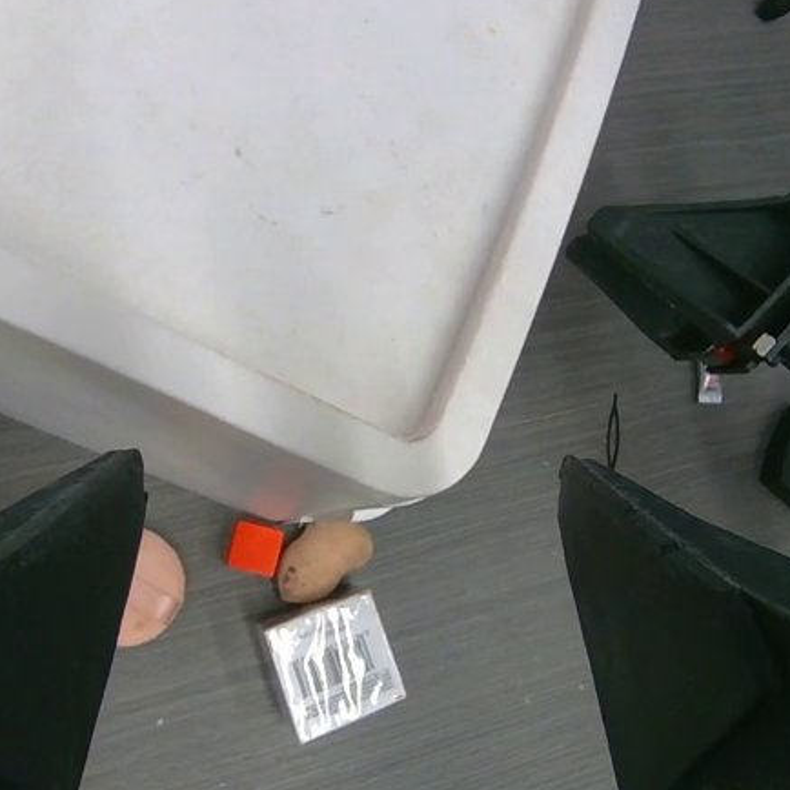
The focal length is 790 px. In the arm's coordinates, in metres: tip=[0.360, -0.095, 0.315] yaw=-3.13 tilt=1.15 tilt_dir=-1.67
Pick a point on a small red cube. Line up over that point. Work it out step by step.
Small red cube: at (257, 541)
Spot straight below the gripper: (232, 542)
Offset right in the picture ≈ 0.013 m
Offset up in the picture ≈ 0.001 m
Picture right, in the arm's axes = (cos(yaw), sin(yaw)) = (cos(-3.13), sin(-3.13)) = (-1.000, -0.012)
Picture up, in the arm's axes = (-sin(yaw), cos(yaw)) = (0.012, -1.000)
Move = offset right × picture right + offset up × picture up = 0.013 × (-1.000, -0.012) + 0.001 × (0.012, -1.000) = (-0.013, -0.001) m
Target = tip + move = (0.360, -0.095) + (-0.013, -0.001) = (0.347, -0.096) m
Distance to move = √((-0.013)² + (-0.001)²) = 0.013 m
Lined up already (within 0.02 m)? 0.013 < 0.02, so yes
